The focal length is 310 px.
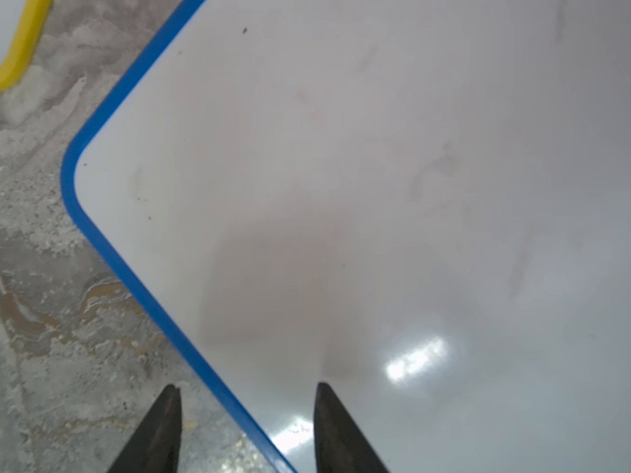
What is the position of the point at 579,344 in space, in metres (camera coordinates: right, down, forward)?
(0.077, 0.030, 0.114)

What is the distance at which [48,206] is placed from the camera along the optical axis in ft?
0.347

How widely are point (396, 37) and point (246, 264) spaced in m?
0.084

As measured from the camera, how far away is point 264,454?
117 mm

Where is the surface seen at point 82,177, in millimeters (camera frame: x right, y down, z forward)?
(-90, -21, 105)

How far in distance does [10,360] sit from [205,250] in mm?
100

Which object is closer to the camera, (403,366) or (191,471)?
(191,471)

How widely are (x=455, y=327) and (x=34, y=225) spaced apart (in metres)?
0.160

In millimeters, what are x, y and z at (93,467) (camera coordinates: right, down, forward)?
(-92, 91, 117)

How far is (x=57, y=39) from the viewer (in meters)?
0.100

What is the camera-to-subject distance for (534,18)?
0.341 feet

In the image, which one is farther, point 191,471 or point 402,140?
point 402,140

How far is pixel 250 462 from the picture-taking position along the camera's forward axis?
118mm

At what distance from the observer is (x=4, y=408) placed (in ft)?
0.374

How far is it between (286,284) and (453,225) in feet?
0.185

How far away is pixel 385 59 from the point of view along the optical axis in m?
0.104

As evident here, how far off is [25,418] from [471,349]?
0.580ft

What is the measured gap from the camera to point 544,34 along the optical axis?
0.343 feet

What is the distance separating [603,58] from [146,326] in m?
0.165

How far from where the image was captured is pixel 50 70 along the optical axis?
0.101 metres
